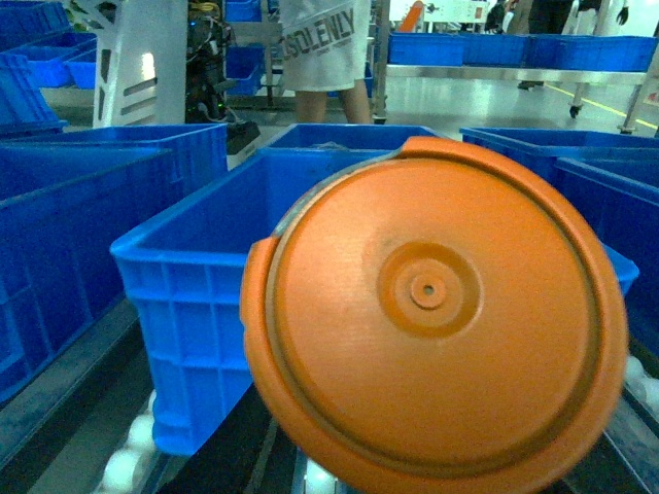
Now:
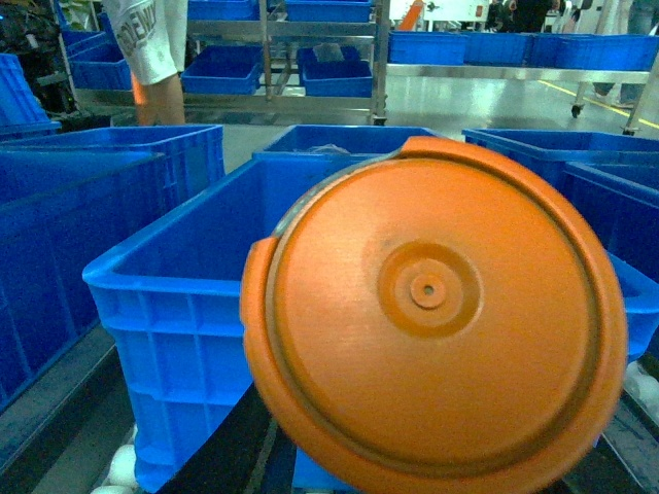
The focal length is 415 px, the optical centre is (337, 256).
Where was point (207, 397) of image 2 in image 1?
[221, 363]
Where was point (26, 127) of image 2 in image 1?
[35, 125]
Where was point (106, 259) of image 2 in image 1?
[130, 237]
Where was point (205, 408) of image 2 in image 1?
[219, 373]
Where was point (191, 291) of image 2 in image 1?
[208, 263]
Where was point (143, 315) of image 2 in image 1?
[164, 286]
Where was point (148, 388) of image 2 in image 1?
[167, 354]
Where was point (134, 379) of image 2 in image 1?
[154, 346]
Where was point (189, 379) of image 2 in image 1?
[205, 345]
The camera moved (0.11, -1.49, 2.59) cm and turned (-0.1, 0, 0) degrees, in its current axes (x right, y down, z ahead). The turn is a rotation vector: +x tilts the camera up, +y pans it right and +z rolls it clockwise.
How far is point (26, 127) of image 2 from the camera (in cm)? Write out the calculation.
Same point in image 1: (35, 125)
Lens distortion: small
Without the rotation = (35, 125) rotated by (0.1, 0, 0) degrees = (35, 124)
Shift in x = 35 - 26 = 9 px, too small to triangulate
Estimated depth ~ 97.9 cm
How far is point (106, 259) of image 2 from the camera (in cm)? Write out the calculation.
Same point in image 1: (130, 237)
Lens distortion: small
Without the rotation = (130, 237) rotated by (0.1, 0, 0) degrees = (130, 236)
Shift in x = 130 - 106 = 24 px
Pixels from centre = 130 - 337 = -207 px
Depth = (focal length * move right - pixels from centre * move ahead) / shift = (415 * 0.11 - (-207) * 2.59) / 24 = (45.65 - (-536.13)) / 24 = 581.78 / 24 = 24.2 cm
